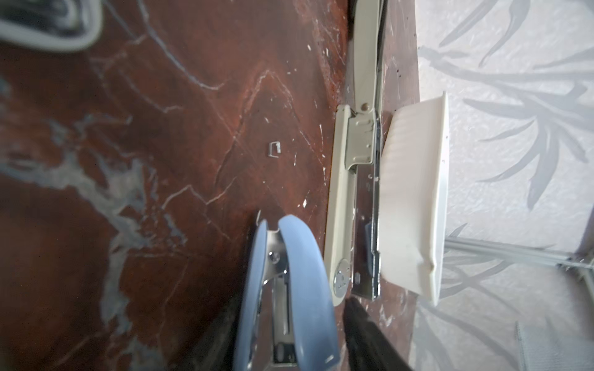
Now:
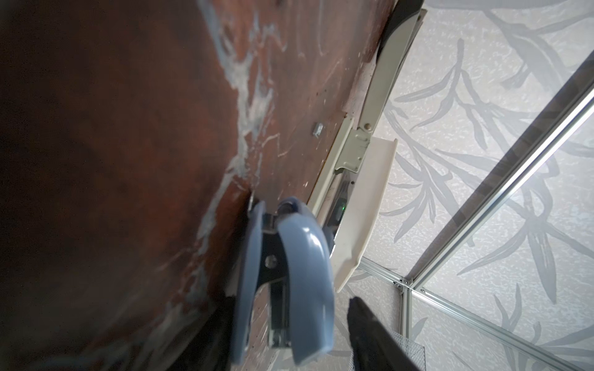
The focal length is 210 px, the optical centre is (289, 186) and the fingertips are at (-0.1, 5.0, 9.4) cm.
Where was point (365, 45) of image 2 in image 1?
[315, 33]
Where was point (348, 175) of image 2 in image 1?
[365, 169]
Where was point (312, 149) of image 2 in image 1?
[282, 169]
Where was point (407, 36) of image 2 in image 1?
out of view
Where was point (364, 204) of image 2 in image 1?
[416, 190]
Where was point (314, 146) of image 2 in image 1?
[285, 164]
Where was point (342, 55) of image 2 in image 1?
[267, 66]
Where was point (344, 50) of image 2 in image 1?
[268, 60]
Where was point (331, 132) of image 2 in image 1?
[316, 136]
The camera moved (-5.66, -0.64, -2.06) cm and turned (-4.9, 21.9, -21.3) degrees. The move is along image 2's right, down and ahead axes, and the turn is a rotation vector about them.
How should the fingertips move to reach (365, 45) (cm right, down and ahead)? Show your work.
Same point in image 1: (315, 33)
Lens distortion: small
Without the rotation = (315, 33) rotated by (4.9, -21.9, 21.3) degrees = (295, 15)
Shift in x = 295 - 365 = -70 px
Pixels from centre = 295 - 289 = 6 px
Depth = (focal length * move right - pixels from centre * move ahead) / shift = (210 * (-5.66) - 6 * (-2.06)) / (-70) = (-1188.6 - (-12.36)) / (-70) = -1176.24 / (-70) = 16.8 cm
Right of the camera ~ 6.1 cm
Down from the camera ~ -10.6 cm
From the fingertips = (right, down, depth) - fingertips = (6.1, -10.6, 16.8) - (-0.1, 5.0, 9.4) = (6.2, -15.6, 7.4) cm
Would the fingertips close on that exact spot? no
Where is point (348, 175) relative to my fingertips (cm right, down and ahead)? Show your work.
Same point in image 1: (365, 169)
Lens distortion: small
Without the rotation = (365, 169) rotated by (4.9, -21.9, 21.3) degrees = (288, 165)
Shift in x = 288 - 348 = -60 px
Pixels from centre = 288 - 289 = -1 px
Depth = (focal length * move right - pixels from centre * move ahead) / shift = (210 * (-5.66) - (-1) * (-2.06)) / (-60) = (-1188.6 - 2.06) / (-60) = -1190.66 / (-60) = 19.8 cm
Right of the camera = (x - centre x) * depth / focal length = (348 - 289) * 19.8 / 210 = 5.6 cm
Down from the camera = (y - centre y) * depth / focal length = (175 - 186) * 19.8 / 210 = -1.0 cm
From the fingertips = (right, down, depth) - fingertips = (5.6, -1.0, 19.8) - (-0.1, 5.0, 9.4) = (5.7, -6.0, 10.4) cm
Would the fingertips close on that exact spot? no
